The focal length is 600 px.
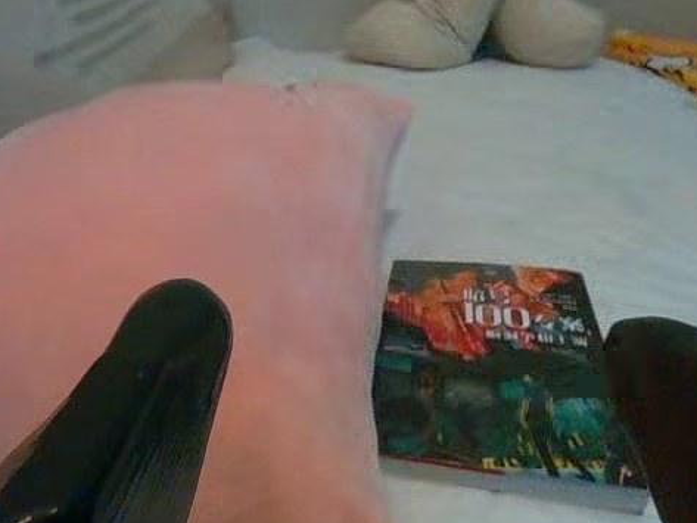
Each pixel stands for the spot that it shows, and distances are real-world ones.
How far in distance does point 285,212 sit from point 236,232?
29 mm

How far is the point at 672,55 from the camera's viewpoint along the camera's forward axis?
3.674 feet

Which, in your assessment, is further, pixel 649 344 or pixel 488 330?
pixel 488 330

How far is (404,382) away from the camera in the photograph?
0.33 metres

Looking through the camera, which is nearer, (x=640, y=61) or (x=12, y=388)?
(x=12, y=388)

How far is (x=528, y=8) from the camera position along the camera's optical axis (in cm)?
104.2

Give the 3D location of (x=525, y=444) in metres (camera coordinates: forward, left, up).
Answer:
(0.295, -0.088, -0.092)

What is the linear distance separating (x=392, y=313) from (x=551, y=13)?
2.798ft

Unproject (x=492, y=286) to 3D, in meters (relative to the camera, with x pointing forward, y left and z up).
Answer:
(0.415, -0.100, -0.018)

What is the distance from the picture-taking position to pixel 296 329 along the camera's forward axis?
0.715 ft

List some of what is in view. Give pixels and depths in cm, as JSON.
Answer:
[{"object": "book", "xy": [504, 370], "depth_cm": 34.1}]

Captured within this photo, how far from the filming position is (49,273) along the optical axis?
20.3cm

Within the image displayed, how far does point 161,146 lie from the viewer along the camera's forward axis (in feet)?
0.93

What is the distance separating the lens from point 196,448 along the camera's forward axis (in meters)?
0.09

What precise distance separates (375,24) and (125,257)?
3.066ft

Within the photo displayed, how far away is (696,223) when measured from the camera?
542 millimetres

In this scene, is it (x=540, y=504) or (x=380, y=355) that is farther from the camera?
(x=380, y=355)

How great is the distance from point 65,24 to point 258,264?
0.46 meters
